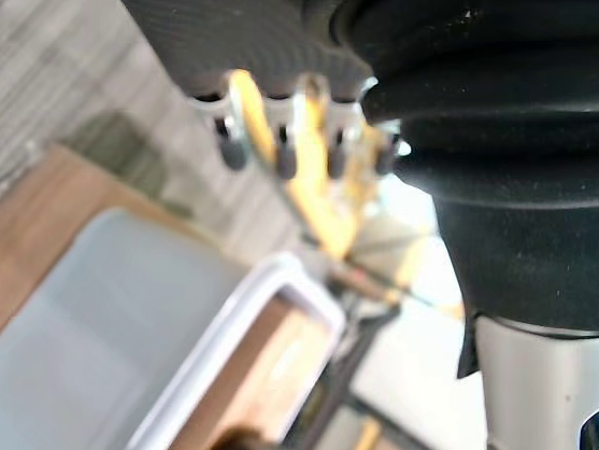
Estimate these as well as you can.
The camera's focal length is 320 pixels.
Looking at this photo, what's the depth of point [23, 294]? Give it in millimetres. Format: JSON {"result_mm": 406}
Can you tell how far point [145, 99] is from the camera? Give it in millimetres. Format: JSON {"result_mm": 636}
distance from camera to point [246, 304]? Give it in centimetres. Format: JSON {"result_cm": 31.5}
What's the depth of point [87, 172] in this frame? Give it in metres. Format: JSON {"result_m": 0.475}
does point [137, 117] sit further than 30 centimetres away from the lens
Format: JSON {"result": true}
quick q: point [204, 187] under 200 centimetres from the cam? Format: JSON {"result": true}
